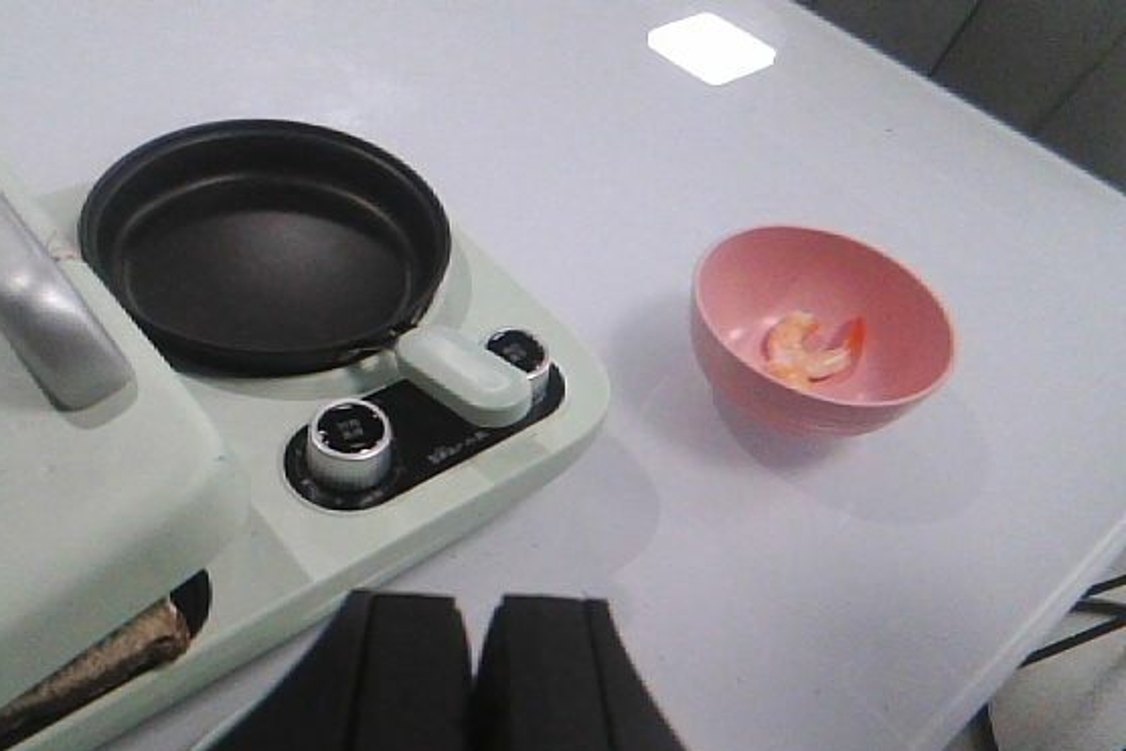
Say someone nudges the shrimp straight toward the middle of the picture. Would it slide right or left?
left
Suppose a sheet of paper hides the photo's left half. Would most of the shrimp be hidden?
no
After turning this image 90 degrees to the right, is the pink bowl near (x=758, y=274) in the top or bottom half?
bottom
